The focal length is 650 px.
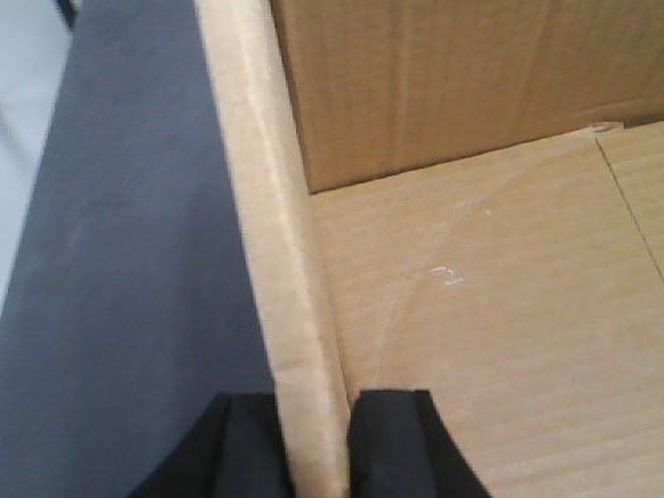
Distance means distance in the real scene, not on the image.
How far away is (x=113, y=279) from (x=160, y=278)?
4.0 cm

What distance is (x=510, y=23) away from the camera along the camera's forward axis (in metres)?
0.252

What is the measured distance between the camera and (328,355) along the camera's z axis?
0.097 m

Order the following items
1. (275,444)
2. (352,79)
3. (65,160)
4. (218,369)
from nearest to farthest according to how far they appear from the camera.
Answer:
(275,444) → (352,79) → (218,369) → (65,160)

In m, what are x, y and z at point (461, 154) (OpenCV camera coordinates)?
(0.064, -0.047, 0.329)

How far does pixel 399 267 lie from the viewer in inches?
12.07

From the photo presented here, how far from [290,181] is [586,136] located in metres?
0.270

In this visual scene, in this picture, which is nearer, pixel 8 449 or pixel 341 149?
pixel 341 149

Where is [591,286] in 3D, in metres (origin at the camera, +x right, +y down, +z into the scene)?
(0.117, 0.017, 0.303)

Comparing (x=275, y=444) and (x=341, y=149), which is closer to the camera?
(x=275, y=444)

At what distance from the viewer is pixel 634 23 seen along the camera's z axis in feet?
0.877

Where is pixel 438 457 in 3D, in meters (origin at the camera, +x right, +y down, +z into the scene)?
(0.014, 0.028, 0.090)

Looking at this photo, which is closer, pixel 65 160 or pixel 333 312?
pixel 333 312

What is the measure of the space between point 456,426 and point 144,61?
20.30 inches

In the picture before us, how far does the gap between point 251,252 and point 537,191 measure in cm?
25.2

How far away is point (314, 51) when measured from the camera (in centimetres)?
23.8

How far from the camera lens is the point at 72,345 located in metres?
0.494

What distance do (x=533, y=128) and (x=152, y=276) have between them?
0.318 meters

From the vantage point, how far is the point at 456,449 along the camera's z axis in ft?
0.305

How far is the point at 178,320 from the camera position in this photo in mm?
486

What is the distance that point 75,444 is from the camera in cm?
45.2

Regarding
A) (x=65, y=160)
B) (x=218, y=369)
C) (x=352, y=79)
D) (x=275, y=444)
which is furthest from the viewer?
(x=65, y=160)

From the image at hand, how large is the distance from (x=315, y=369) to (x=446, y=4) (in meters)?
0.182
